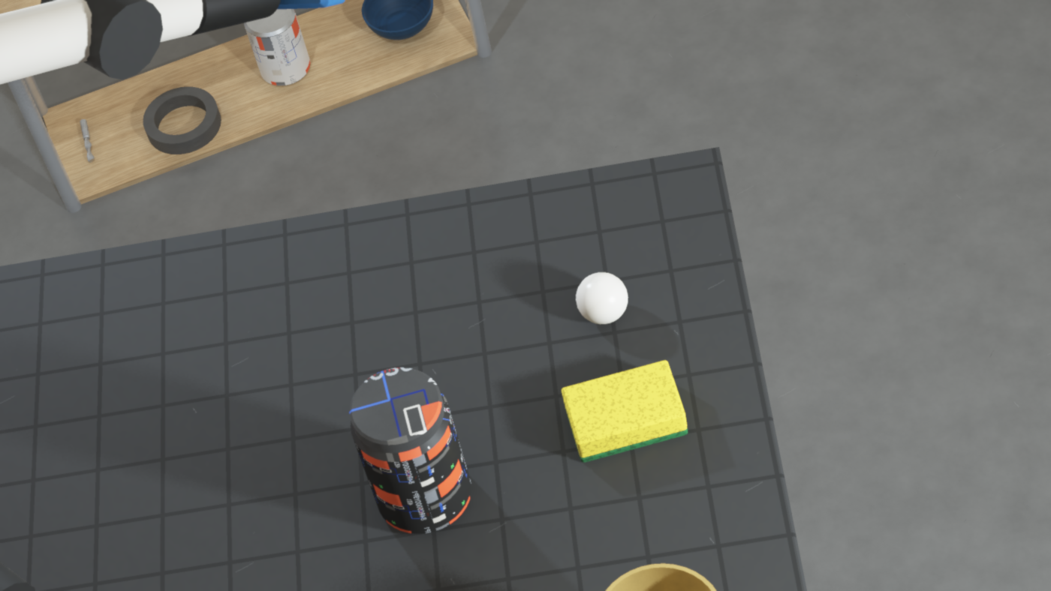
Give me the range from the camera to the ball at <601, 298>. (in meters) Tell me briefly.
Roughly 1.84 meters.
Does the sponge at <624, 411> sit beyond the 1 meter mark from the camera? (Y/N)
Y
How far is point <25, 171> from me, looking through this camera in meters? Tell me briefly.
It's roughly 3.31 meters from the lens.
